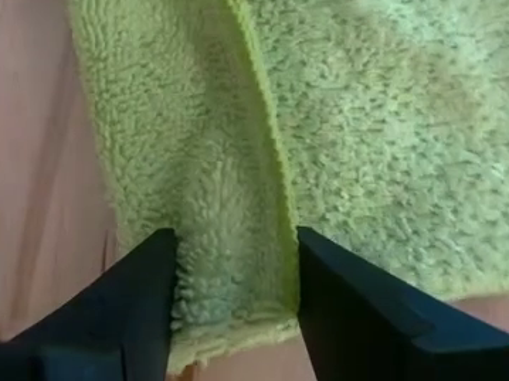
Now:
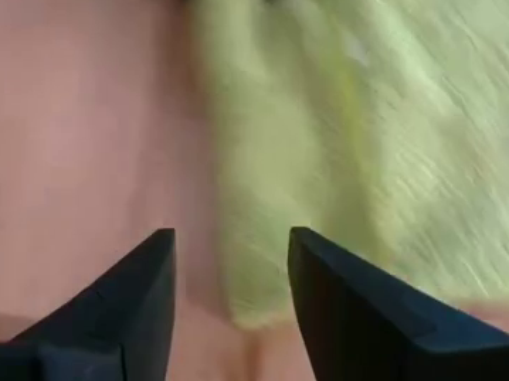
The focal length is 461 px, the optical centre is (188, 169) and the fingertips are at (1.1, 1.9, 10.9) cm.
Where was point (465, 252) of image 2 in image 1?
[451, 228]
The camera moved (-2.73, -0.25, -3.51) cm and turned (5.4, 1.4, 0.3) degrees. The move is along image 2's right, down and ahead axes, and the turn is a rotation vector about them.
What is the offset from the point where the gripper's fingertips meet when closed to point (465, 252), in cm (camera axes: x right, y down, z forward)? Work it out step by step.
In image 1: (451, 228)
Lens distortion: small
Without the rotation = (451, 228) rotated by (-5.4, -1.4, -0.3) degrees = (441, 270)
Parallax in x = 441 - 465 = -24 px
Pixels from centre = 441 - 188 = 253 px
Depth = (focal length × move right - pixels from centre × move ahead) / parallax = (461 × (-2.73) - 253 × (-3.51)) / (-24) = (-1258.53 - (-888.03)) / (-24) = -370.5 / (-24) = 15.4 cm
Right of the camera = (x - centre x) × depth / focal length = (465 - 188) × 15.4 / 461 = 9.3 cm
Down from the camera = (y - centre y) × depth / focal length = (252 - 169) × 15.4 / 461 = 2.8 cm
From the fingertips = (right, down, depth) - fingertips = (9.3, 2.8, 15.4) - (1.1, 1.9, 10.9) = (8.2, 0.9, 4.5) cm
If I closed now, would that point be between the fingertips? no
